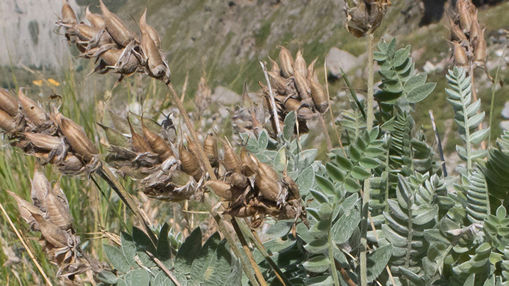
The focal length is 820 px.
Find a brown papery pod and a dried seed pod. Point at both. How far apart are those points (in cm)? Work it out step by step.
Brown papery pod: pixel (116, 27), depth ≈ 21.7 cm
Dried seed pod: pixel (76, 137), depth ≈ 22.5 cm
Difference in the image plane ≈ 3.1 cm
Depth difference = 22.5 - 21.7 = 0.8 cm
Straight-line distance = sqrt(difference in the image plane^2 + depth difference^2) = sqrt(3.1^2 + 0.8^2) = 3.2 cm
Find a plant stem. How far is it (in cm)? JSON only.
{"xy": [368, 182], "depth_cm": 23.7}
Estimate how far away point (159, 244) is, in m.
0.237
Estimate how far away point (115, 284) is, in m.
0.241
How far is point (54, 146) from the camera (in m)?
0.223
